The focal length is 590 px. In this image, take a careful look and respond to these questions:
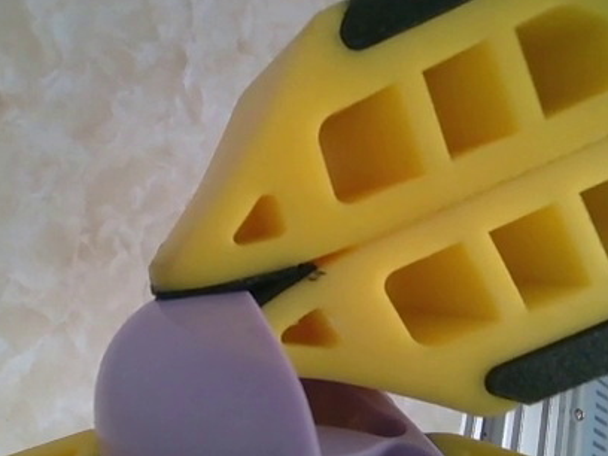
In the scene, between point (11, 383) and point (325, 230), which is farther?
point (11, 383)

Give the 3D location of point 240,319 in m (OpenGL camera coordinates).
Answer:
(-0.007, -0.010, -0.064)

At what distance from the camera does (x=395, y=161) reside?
0.070 meters

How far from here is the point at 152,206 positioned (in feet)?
1.093

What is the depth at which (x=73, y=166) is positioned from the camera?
314 mm

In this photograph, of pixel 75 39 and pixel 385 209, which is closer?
pixel 385 209

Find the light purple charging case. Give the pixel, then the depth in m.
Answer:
[204,450], 0.051 m

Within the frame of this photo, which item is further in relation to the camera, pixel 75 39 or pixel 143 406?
pixel 75 39

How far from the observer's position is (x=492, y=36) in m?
0.065

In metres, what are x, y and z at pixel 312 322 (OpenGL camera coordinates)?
(0.001, -0.011, -0.070)

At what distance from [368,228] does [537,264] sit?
0.073 feet

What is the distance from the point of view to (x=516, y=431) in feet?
1.454

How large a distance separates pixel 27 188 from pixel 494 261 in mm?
284

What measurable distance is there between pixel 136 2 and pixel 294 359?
354mm

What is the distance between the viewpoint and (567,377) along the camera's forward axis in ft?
0.227

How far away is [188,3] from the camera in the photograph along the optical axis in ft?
1.277

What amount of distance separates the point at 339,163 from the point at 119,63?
1.005 feet

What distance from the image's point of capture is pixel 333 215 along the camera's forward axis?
6.6 centimetres
